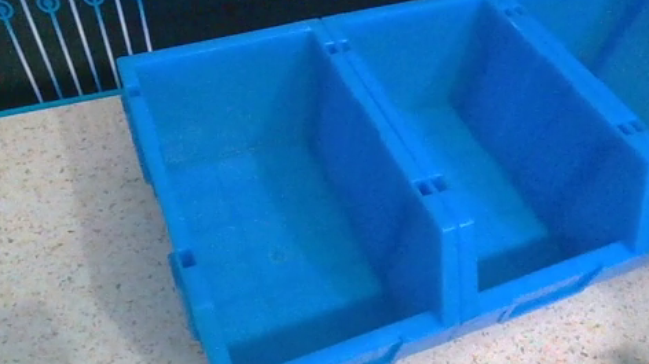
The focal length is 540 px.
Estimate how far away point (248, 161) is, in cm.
46.0
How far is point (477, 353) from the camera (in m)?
0.377
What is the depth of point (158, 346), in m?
0.368
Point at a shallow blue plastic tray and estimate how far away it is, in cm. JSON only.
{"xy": [388, 180], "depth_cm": 34.3}
